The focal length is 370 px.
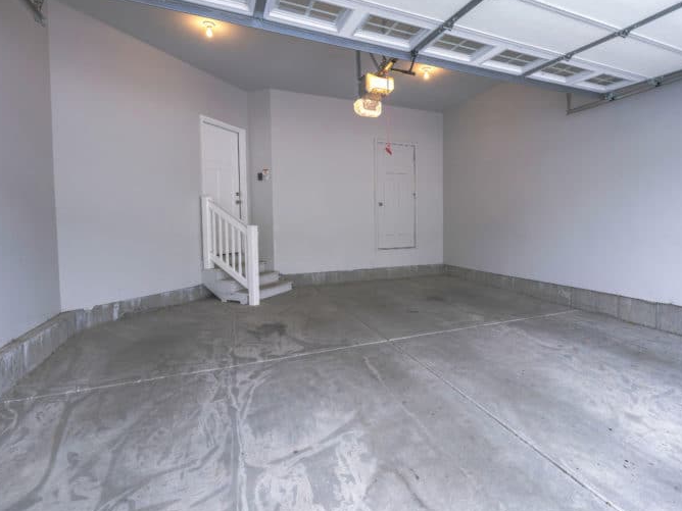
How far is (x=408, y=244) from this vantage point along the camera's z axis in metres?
7.23

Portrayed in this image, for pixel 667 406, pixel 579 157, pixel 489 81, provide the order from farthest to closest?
pixel 489 81 → pixel 579 157 → pixel 667 406

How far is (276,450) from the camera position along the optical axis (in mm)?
2096

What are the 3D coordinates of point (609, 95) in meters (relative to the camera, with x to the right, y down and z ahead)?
(3.16, -1.88, 3.70)

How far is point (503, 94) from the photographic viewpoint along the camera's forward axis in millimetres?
5447

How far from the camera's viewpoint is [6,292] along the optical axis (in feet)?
10.4

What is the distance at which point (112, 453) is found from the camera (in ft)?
7.23

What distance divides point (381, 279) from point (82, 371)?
185 inches

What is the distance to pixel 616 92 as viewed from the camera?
364 centimetres

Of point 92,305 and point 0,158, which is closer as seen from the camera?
point 0,158

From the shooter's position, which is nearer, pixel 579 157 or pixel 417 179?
pixel 579 157

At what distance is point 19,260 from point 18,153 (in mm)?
866

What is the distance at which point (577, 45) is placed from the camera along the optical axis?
2623 mm

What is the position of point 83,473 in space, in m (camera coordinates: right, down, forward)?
(-1.19, 1.03, 2.06)

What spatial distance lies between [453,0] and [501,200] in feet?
13.4

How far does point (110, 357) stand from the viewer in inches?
140

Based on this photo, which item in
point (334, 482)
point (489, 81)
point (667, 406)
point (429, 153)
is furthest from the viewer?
point (429, 153)

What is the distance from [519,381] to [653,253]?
2.49 meters

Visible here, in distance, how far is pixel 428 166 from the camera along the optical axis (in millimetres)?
7166

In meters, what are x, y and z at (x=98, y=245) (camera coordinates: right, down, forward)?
(-2.52, -0.15, 4.39)

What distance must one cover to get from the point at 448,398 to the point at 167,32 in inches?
187

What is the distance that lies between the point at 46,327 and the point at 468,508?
12.3 ft

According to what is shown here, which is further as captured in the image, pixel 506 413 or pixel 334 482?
pixel 506 413
